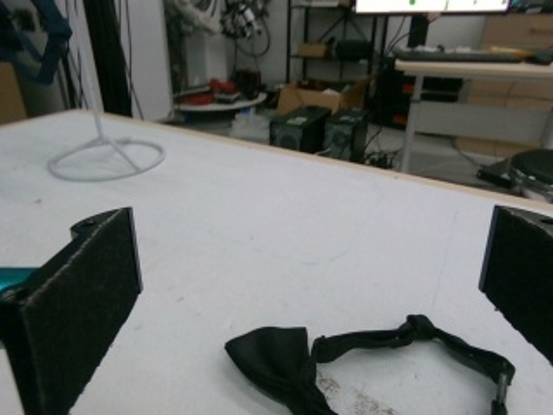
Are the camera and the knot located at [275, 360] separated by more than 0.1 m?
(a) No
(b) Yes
b
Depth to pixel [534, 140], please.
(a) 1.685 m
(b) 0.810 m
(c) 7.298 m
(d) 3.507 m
a
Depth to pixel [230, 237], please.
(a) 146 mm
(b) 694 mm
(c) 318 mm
c
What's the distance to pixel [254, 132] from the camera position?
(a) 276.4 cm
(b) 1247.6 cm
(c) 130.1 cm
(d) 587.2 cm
a
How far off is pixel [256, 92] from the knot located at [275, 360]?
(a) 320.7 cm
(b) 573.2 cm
a
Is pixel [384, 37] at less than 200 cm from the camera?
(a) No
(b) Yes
a
